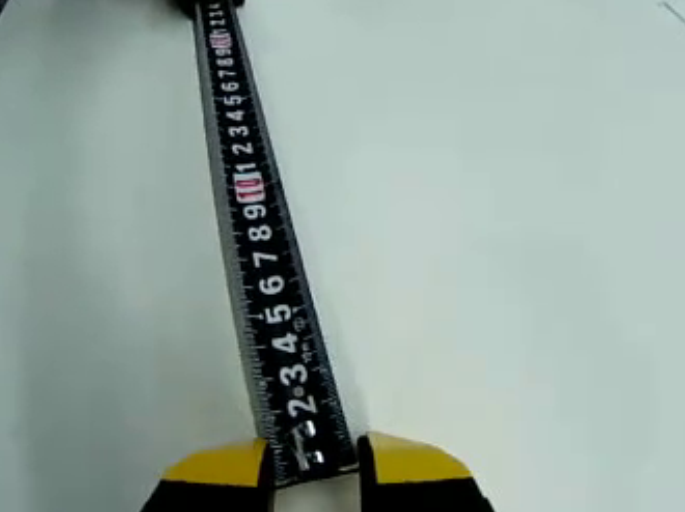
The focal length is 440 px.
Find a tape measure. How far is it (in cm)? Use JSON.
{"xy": [283, 355], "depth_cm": 13.3}
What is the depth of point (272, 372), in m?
0.131
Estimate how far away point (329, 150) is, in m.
0.179
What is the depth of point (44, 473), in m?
0.121
